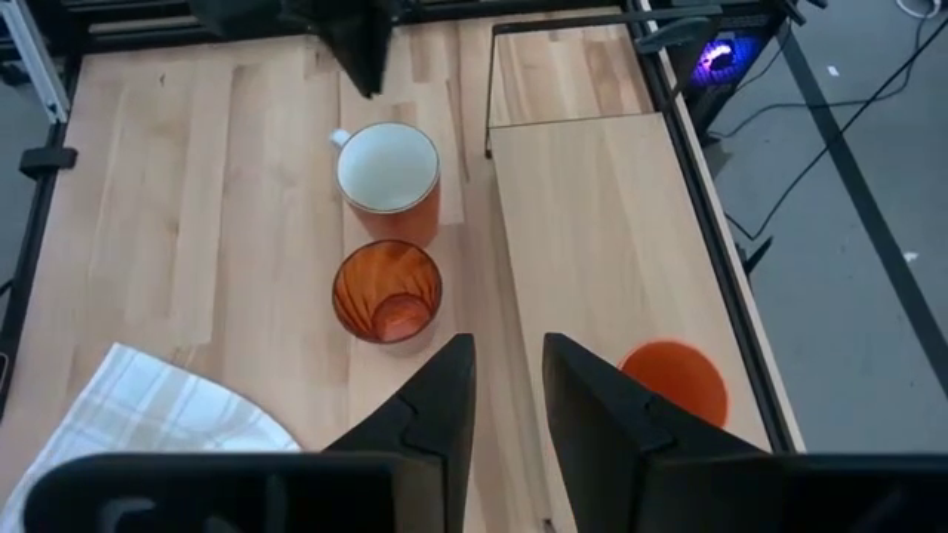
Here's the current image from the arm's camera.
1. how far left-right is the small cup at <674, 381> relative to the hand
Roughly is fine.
Maybe 6 in right.
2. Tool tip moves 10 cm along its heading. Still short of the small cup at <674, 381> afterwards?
yes
